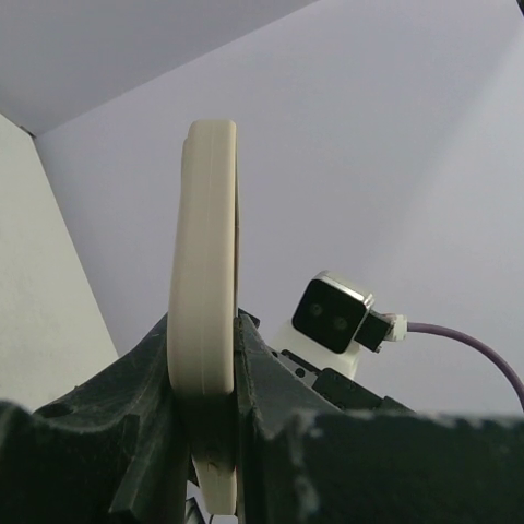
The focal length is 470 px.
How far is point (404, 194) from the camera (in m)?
0.84
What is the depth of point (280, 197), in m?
0.86
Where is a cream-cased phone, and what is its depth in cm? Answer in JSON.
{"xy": [201, 300], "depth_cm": 9.2}
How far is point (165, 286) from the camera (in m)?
0.86
